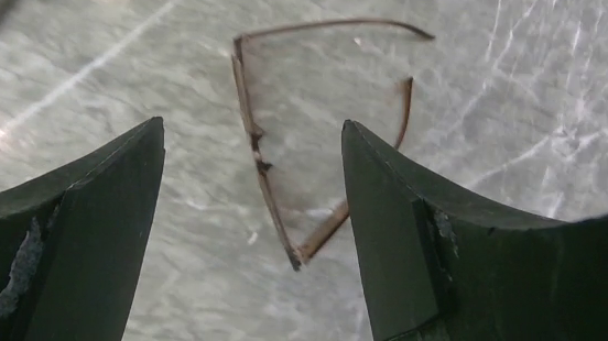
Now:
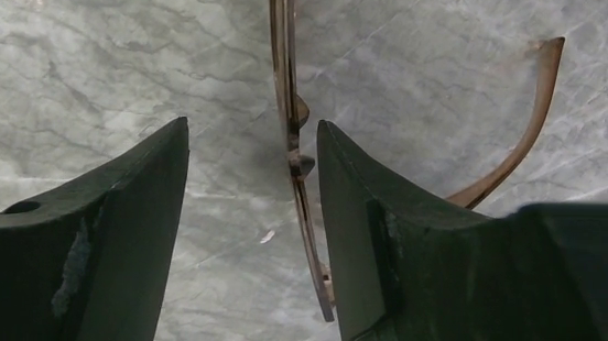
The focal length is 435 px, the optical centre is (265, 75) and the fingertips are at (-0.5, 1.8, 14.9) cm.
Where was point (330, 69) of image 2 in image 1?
[276, 111]
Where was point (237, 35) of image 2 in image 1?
[217, 96]
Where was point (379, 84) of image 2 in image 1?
[308, 118]
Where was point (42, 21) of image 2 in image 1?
[103, 98]
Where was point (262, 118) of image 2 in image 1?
[238, 147]
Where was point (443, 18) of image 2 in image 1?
[338, 73]
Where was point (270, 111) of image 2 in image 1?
[242, 142]
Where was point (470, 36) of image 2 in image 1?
[357, 83]
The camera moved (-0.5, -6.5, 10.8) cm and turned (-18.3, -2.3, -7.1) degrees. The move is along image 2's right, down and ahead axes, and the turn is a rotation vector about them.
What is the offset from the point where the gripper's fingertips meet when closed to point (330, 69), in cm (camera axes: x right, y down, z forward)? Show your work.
Same point in image 1: (276, 111)
Lens distortion: small
Without the rotation = (276, 111) rotated by (18.3, 2.3, 7.1) degrees = (298, -27)
Shift in y = -27 - 69 = -96 px
Pixels from centre = -27 - 75 = -102 px
Depth = (focal length · move down - pixels from centre · move ahead) / shift = (435 · (-6.5) - (-102) · 10.8) / (-96) = (-2827.5 - (-1101.6)) / (-96) = -1725.9 / (-96) = 18.0 cm
Right of the camera = (x - centre x) · depth / focal length = (330 - 265) · 18.0 / 435 = 2.7 cm
Down from the camera = (y - centre y) · depth / focal length = (69 - 75) · 18.0 / 435 = -0.2 cm
From the fingertips = (right, down, depth) - fingertips = (2.7, -0.2, 18.0) - (-0.5, 1.8, 14.9) = (3.2, -2.0, 3.1) cm
Between the fingers? no
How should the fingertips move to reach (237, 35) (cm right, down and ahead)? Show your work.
Same point in image 1: (217, 96)
Lens distortion: small
Without the rotation = (217, 96) rotated by (18.3, 2.3, 7.1) degrees = (240, -51)
Shift in y = -51 - 35 = -86 px
Pixels from centre = -51 - 75 = -126 px
Depth = (focal length · move down - pixels from centre · move ahead) / shift = (435 · (-6.5) - (-126) · 10.8) / (-86) = (-2827.5 - (-1360.8)) / (-86) = -1466.7 / (-86) = 17.1 cm
Right of the camera = (x - centre x) · depth / focal length = (237 - 265) · 17.1 / 435 = -1.1 cm
Down from the camera = (y - centre y) · depth / focal length = (35 - 75) · 17.1 / 435 = -1.6 cm
From the fingertips = (right, down, depth) - fingertips = (-1.1, -1.6, 17.1) - (-0.5, 1.8, 14.9) = (-0.6, -3.4, 2.2) cm
Between the fingers? no
